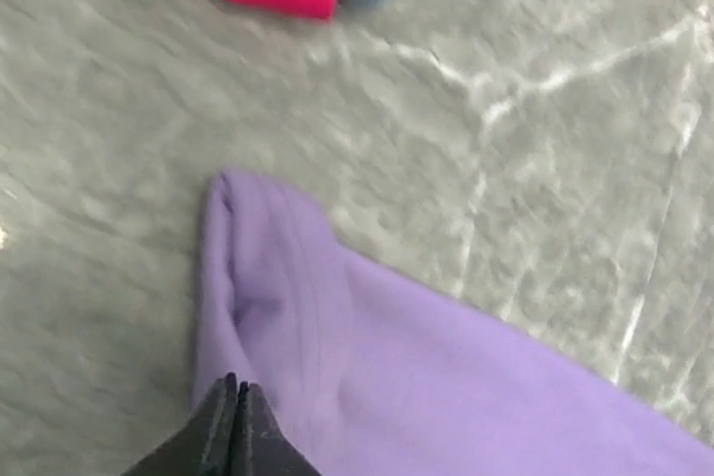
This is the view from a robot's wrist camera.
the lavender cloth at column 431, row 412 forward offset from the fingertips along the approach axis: 5.8 cm
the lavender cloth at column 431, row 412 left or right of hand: Right
